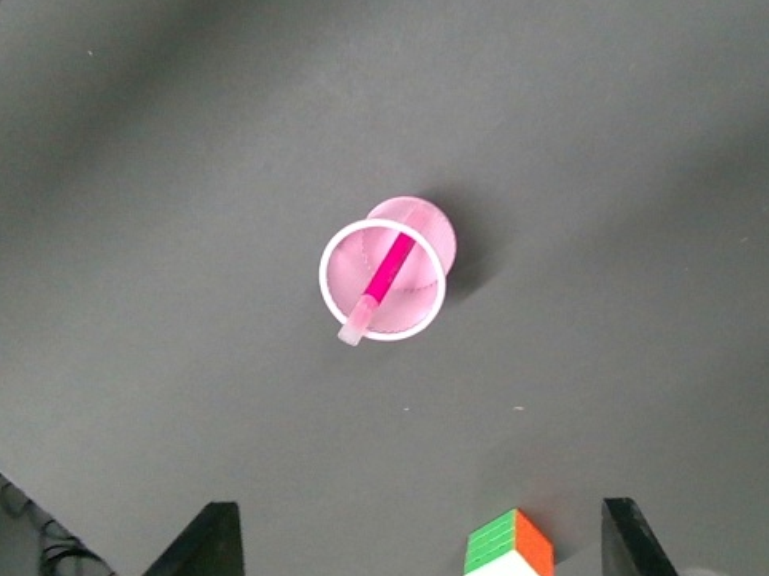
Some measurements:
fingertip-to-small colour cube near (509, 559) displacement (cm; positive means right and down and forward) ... 5.2, 20.1, 38.0
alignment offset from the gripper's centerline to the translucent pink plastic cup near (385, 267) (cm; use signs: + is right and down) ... -4.7, -6.5
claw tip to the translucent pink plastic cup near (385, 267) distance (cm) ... 31.2
